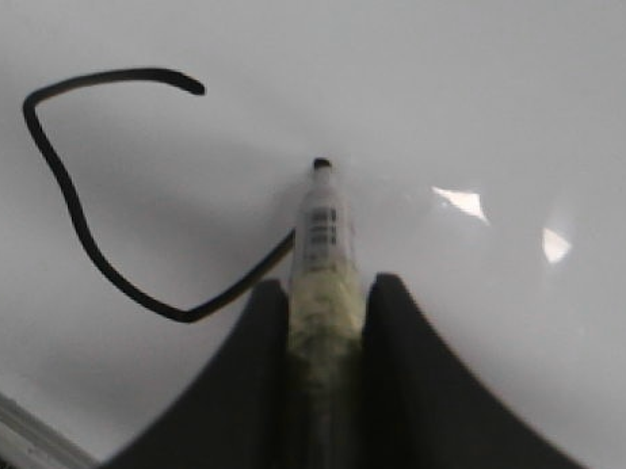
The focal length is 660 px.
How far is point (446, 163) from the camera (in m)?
0.183
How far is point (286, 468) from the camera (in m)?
0.084
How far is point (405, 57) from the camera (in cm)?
17.7
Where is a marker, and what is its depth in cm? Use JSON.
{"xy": [321, 457], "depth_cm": 8.4}
